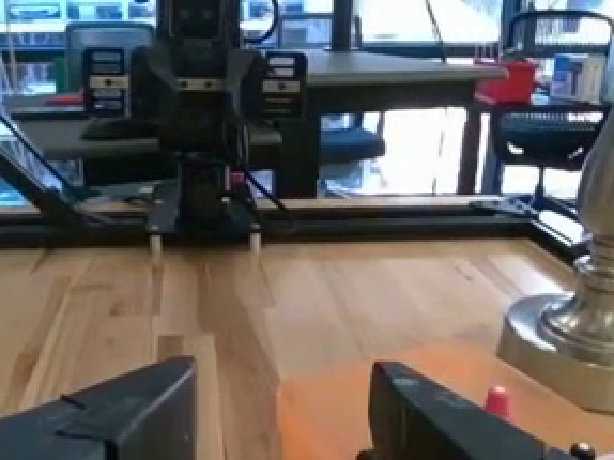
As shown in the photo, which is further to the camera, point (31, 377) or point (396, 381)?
point (31, 377)

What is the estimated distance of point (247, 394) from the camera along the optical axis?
17.85 inches

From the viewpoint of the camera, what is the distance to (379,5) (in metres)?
3.132

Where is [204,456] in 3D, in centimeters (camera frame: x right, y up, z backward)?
(-5.9, -12.9, -38.4)

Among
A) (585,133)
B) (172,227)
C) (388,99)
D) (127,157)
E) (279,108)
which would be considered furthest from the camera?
(585,133)

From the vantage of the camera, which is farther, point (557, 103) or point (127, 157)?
point (557, 103)

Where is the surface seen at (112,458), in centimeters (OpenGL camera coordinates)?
(-1.8, -2.2, -6.3)

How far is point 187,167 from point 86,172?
0.854ft

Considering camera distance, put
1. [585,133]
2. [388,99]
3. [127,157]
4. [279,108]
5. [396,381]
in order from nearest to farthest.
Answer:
1. [396,381]
2. [279,108]
3. [127,157]
4. [388,99]
5. [585,133]

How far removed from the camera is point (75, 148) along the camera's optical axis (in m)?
0.908

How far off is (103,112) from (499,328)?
1.204 feet

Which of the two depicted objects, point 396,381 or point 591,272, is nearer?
point 396,381

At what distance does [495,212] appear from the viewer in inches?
32.60

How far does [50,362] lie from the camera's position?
1.562 feet

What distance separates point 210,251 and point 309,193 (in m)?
0.403

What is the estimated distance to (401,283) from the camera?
0.656 metres

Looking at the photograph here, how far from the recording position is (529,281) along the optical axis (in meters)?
0.668

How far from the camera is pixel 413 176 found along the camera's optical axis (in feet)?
11.590

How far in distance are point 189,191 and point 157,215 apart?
0.047 m

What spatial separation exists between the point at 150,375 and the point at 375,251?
0.650 meters

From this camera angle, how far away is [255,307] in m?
0.588

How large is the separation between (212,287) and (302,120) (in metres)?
0.503

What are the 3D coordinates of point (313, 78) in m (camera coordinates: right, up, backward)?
(0.006, 0.225, -1.056)
